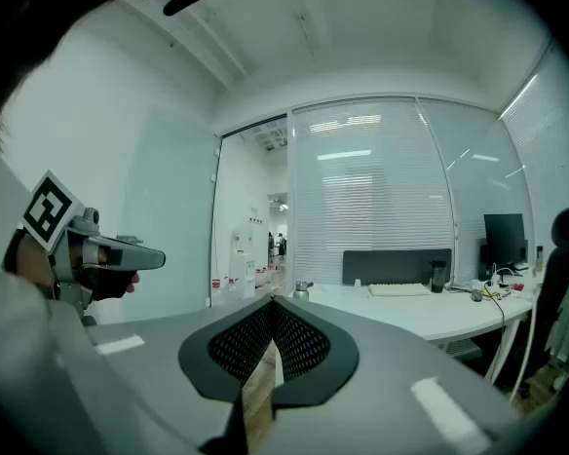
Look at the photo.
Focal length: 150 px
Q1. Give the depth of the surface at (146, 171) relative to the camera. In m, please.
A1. 0.850 meters

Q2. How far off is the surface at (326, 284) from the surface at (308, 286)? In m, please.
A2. 0.159 meters

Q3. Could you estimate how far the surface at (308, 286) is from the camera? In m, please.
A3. 0.946 meters

